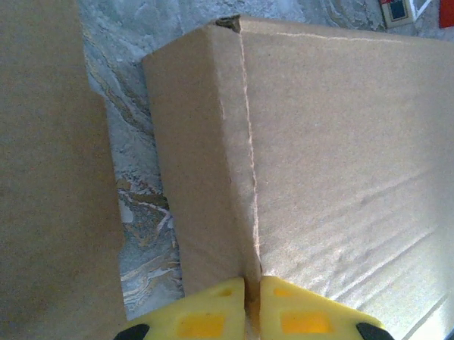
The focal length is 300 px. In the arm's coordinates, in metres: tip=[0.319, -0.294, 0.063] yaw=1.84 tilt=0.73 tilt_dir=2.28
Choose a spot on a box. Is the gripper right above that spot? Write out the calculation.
Box: at (341, 151)
Going straight down, the gripper lands at: (207, 266)
Error right in the picture ≈ 0.045 m
Error up in the picture ≈ 0.043 m
Picture right, in the arm's axes = (cos(yaw), sin(yaw)) = (cos(1.84), sin(1.84)) = (-0.266, 0.964)
Picture up, in the arm's axes = (-sin(yaw), cos(yaw)) = (-0.964, -0.266)
Move = error right · picture right + error up · picture up = 0.045 · (-0.266, 0.964) + 0.043 · (-0.964, -0.266) = (-0.053, 0.032) m
Goal = tip + move = (0.319, -0.294) + (-0.053, 0.032) = (0.266, -0.262) m
Length of the move = √((-0.053)² + 0.032²) = 0.062 m
Lined up (within 0.02 m)? 0.062 ≥ 0.02, so no
